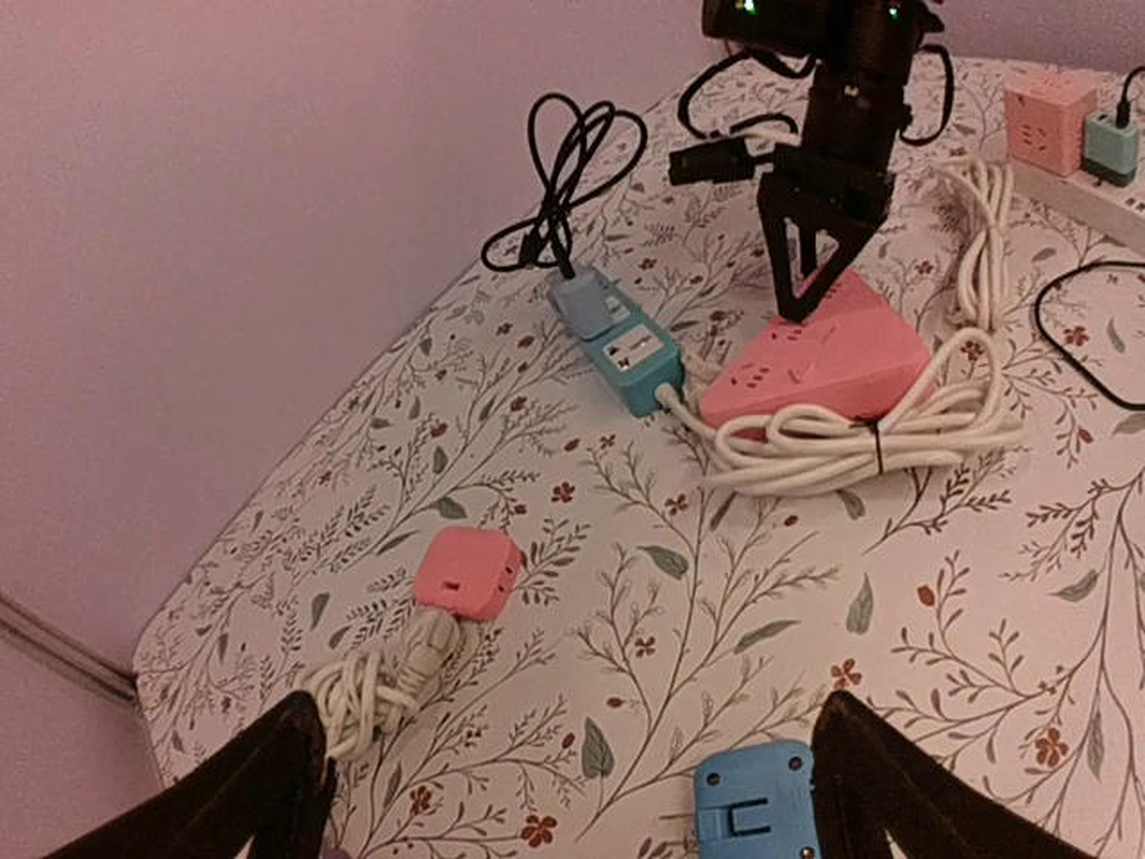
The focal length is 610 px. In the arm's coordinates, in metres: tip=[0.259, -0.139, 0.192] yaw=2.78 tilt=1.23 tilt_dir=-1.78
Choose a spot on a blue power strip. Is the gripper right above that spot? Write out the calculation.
Blue power strip: at (754, 791)
Spot straight below the gripper: (741, 819)
Gap right in the picture ≈ 0.006 m
Gap up in the picture ≈ 0.012 m
Picture right, in the arm's axes = (cos(yaw), sin(yaw)) = (cos(2.78), sin(2.78)) = (-0.935, 0.354)
Picture up, in the arm's axes = (-sin(yaw), cos(yaw)) = (-0.354, -0.935)
Move = gap right * picture right + gap up * picture up = 0.006 * (-0.935, 0.354) + 0.012 * (-0.354, -0.935) = (-0.010, -0.009) m
New position = tip + move = (0.259, -0.139) + (-0.010, -0.009) = (0.249, -0.148) m
Distance to move = sqrt((-0.010)^2 + (-0.009)^2) = 0.013 m
Lined up (within 0.02 m)? 0.013 < 0.02, so yes
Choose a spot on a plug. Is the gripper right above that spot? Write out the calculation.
Plug: at (467, 573)
Spot straight below the gripper: (741, 819)
Gap right in the picture ≈ -0.147 m
Gap up in the picture ≈ 0.158 m
Picture right, in the arm's axes = (cos(yaw), sin(yaw)) = (cos(2.78), sin(2.78)) = (-0.935, 0.354)
Picture up, in the arm's axes = (-sin(yaw), cos(yaw)) = (-0.354, -0.935)
Move = gap right * picture right + gap up * picture up = -0.147 * (-0.935, 0.354) + 0.158 * (-0.354, -0.935) = (0.082, -0.200) m
New position = tip + move = (0.259, -0.139) + (0.082, -0.200) = (0.341, -0.339) m
Distance to move = sqrt(0.082^2 + (-0.200)^2) = 0.216 m
Lined up (within 0.02 m)? 0.216 >= 0.02, so no
